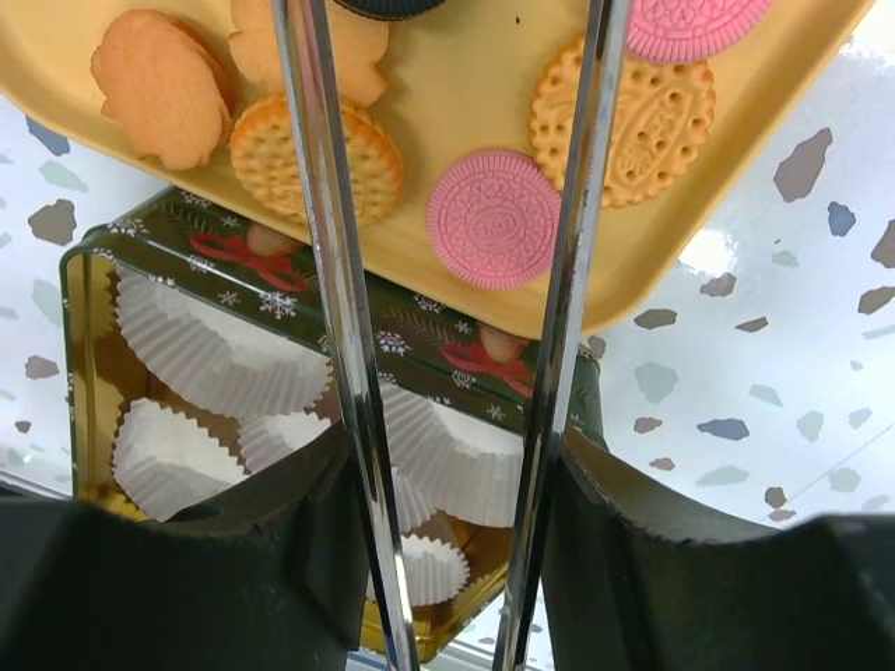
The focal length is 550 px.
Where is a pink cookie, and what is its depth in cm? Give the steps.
Pixel: (492, 213)
Edges: (483, 286), (500, 150)
Apparent size = √((500 − 483)² + (286 − 150)²) = 137 px
Real size ≈ 4.4 cm
Distance = focal length × real size ÷ apparent size = 550 × 4.4 ÷ 137 = 17.7 cm
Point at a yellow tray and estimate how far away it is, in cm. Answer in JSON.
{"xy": [464, 63], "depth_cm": 14.9}
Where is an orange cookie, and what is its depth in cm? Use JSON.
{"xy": [666, 101], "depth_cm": 13.7}
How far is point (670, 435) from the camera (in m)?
0.222
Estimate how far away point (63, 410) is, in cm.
27.5
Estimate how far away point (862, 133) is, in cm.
14.8
